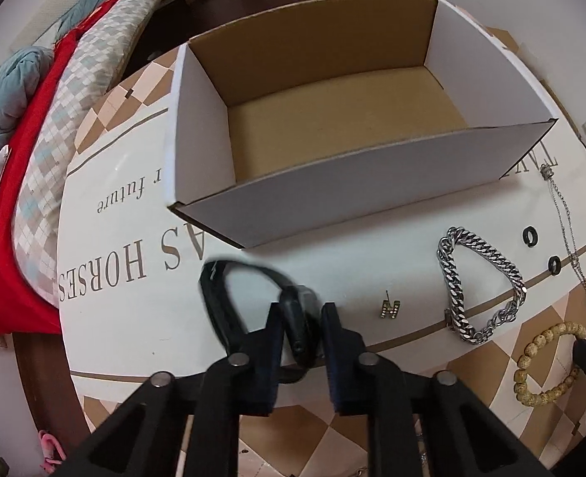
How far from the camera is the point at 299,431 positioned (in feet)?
0.390

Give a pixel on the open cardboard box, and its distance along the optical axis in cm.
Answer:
(341, 135), 15.7 cm

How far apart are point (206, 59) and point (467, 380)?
0.259 metres

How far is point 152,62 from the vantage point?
0.775 feet

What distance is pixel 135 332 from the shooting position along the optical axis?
6.02 inches

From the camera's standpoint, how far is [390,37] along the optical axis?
13.5 cm

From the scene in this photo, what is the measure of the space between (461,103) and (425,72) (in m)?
0.044

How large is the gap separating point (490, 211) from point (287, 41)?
0.173 meters

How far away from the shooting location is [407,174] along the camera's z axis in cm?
10.0

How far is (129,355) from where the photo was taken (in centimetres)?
15.0

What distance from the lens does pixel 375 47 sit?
0.144 metres

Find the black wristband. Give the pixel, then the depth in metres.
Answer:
(253, 306), 0.142 metres

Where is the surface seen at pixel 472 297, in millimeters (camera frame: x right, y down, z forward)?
(104, 34, 119)

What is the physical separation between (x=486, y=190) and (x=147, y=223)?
0.788 feet

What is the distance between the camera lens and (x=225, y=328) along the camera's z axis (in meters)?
0.133

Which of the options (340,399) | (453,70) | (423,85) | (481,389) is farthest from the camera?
(423,85)

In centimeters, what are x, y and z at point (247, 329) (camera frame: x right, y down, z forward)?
(-2.6, 5.2, 14.0)

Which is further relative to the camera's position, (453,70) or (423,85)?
(423,85)

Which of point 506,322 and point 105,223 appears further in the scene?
point 105,223
